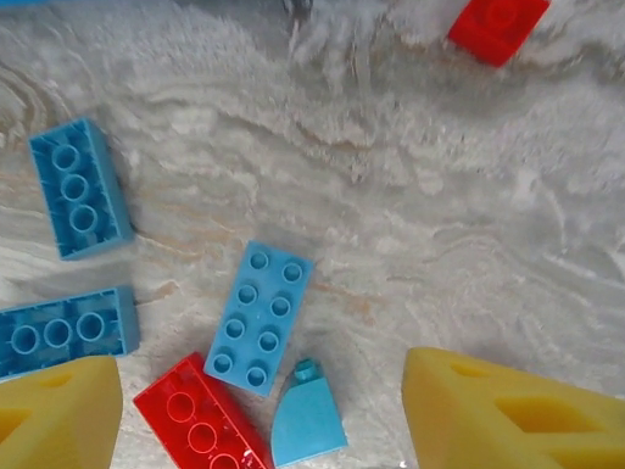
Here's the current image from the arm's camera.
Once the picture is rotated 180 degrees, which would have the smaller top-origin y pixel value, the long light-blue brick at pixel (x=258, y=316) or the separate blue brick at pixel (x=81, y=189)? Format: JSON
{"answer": "the long light-blue brick"}
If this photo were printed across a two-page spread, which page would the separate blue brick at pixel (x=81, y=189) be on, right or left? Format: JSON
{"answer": "left"}
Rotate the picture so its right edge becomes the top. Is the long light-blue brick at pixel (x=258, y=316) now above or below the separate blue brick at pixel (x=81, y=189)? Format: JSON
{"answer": "above"}
